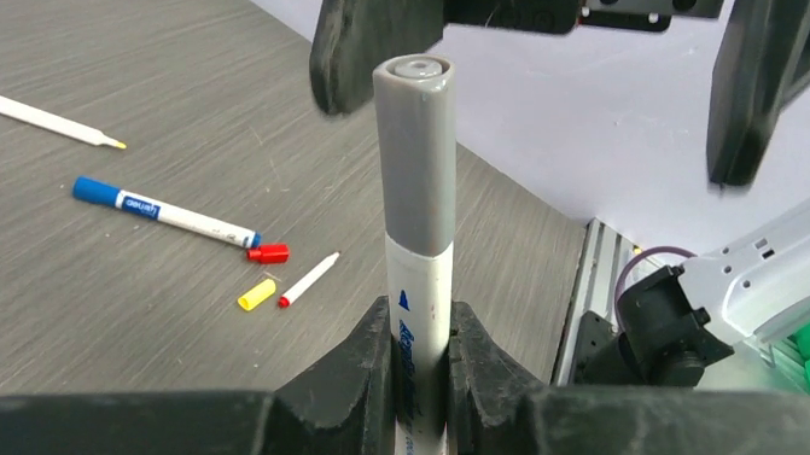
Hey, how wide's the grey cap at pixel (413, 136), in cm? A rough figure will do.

1

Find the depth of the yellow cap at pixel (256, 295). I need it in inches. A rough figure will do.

16

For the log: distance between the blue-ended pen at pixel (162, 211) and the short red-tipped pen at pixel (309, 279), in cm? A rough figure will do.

13

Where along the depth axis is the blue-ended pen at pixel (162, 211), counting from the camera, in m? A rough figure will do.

0.42

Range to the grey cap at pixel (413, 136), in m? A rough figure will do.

0.08

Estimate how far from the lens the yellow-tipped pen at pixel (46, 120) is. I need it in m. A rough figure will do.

0.43

